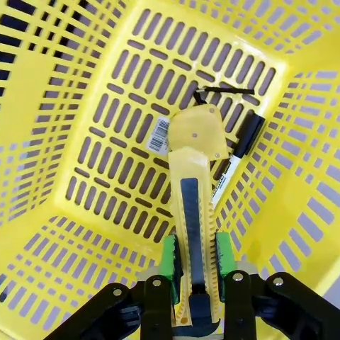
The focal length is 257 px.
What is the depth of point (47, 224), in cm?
27.0
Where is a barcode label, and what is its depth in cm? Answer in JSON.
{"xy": [159, 135], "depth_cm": 27.7}
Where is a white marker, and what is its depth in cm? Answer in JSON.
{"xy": [238, 151], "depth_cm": 26.9}
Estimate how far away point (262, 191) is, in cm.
21.6
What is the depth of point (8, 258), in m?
0.20
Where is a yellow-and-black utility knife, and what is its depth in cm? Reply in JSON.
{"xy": [195, 192], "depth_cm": 13.1}
